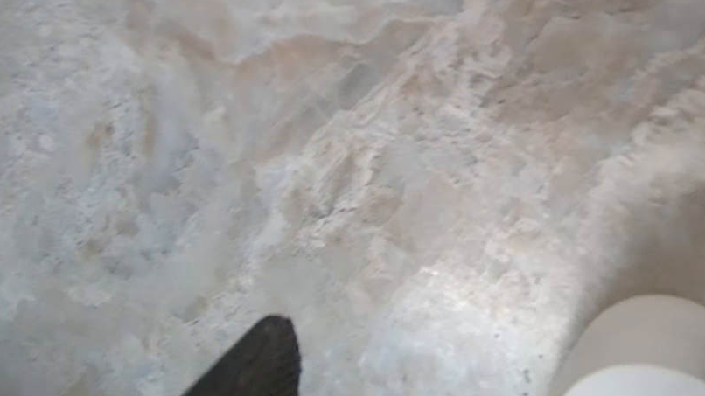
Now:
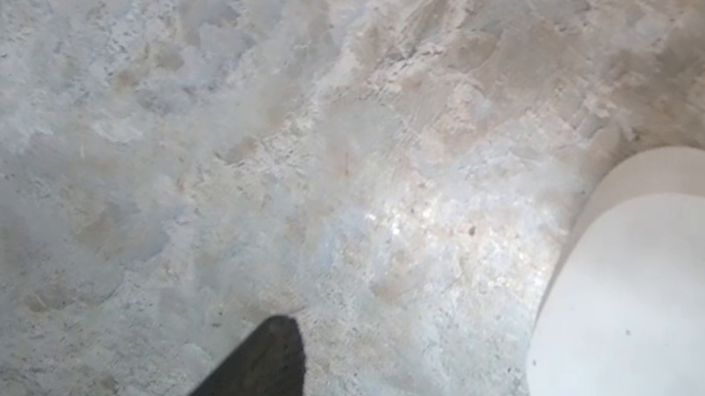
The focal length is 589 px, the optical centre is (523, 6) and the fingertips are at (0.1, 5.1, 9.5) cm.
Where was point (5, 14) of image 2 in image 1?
out of view
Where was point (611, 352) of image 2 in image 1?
out of view
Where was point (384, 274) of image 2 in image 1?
out of view
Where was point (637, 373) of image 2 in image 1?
out of view
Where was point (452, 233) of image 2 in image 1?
[386, 380]
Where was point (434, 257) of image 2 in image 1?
out of view
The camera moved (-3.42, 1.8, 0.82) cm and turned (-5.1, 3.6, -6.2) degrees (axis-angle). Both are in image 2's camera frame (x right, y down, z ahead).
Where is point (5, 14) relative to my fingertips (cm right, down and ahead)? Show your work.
Same point in image 1: out of view, so can't triangulate
Depth by eye ≈ 16.8 cm
Right of the camera = (x - centre x) × depth / focal length = (5 - 523) × 16.8 / 589 = -14.8 cm
Down from the camera = (y - centre y) × depth / focal length = (14 - 6) × 16.8 / 589 = 0.2 cm
Offset = (right, down, depth) - fingertips = (-14.8, 0.2, 16.8) - (0.1, 5.1, 9.5) = (-14.9, -4.9, 7.3) cm
Between the fingers? no
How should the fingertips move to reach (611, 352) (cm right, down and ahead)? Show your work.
Same point in image 1: out of view, so can't triangulate
Depth by eye ≈ 10.1 cm
Right of the camera ≈ 1.5 cm
Down from the camera ≈ 5.5 cm
Offset = (right, down, depth) - fingertips = (1.5, 5.5, 10.1) - (0.1, 5.1, 9.5) = (1.4, 0.4, 0.6) cm
Between the fingers? yes
